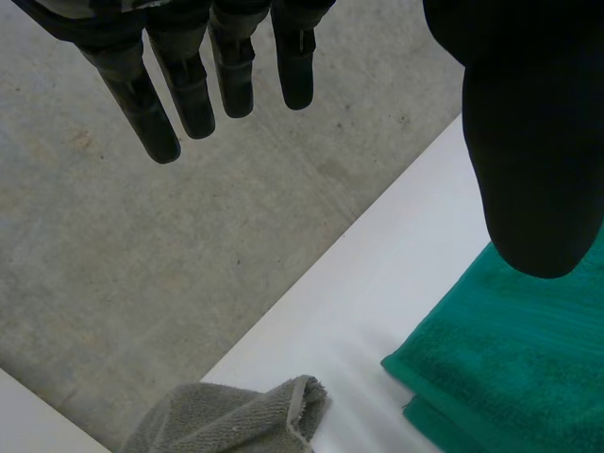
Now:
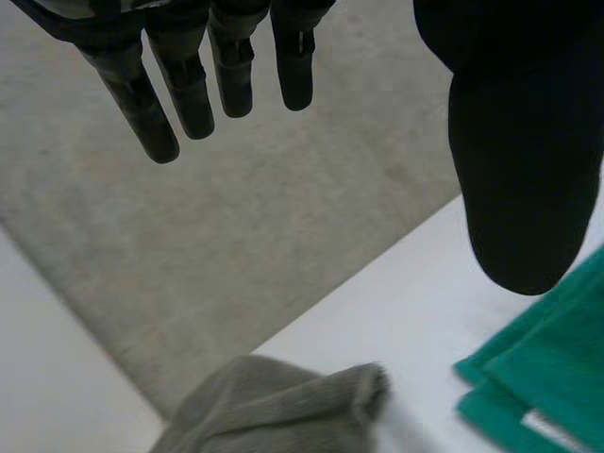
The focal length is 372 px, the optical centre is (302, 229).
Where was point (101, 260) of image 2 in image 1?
[28, 303]
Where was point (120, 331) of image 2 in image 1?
[61, 375]
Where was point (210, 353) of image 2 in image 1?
[165, 380]
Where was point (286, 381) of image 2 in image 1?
[222, 407]
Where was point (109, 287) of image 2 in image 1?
[42, 331]
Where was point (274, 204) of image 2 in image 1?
[207, 217]
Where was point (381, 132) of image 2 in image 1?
[307, 130]
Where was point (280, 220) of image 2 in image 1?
[217, 233]
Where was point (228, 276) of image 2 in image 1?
[171, 299]
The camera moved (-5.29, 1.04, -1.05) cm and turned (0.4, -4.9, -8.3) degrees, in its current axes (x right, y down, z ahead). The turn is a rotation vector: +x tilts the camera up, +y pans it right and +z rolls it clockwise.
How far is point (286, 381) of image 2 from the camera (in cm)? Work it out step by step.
In image 1: (222, 407)
Lens distortion: small
Without the rotation = (222, 407) rotated by (-0.4, 4.9, 8.3) degrees = (230, 396)
Shift in x = 230 - 286 = -56 px
Pixels from centre = 230 - 302 = -72 px
Depth = (focal length * move right - pixels from centre * move ahead) / shift = (372 * (-5.29) - (-72) * (-1.05)) / (-56) = (-1967.88 - 75.6) / (-56) = -2043.48 / (-56) = 36.5 cm
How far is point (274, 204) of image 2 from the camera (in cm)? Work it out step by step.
In image 1: (207, 217)
Lens distortion: small
Without the rotation = (207, 217) rotated by (-0.4, 4.9, 8.3) degrees = (243, 209)
Shift in x = 243 - 274 = -31 px
Pixels from centre = 243 - 302 = -59 px
Depth = (focal length * move right - pixels from centre * move ahead) / shift = (372 * (-5.29) - (-59) * (-1.05)) / (-31) = (-1967.88 - 61.95) / (-31) = -2029.83 / (-31) = 65.5 cm
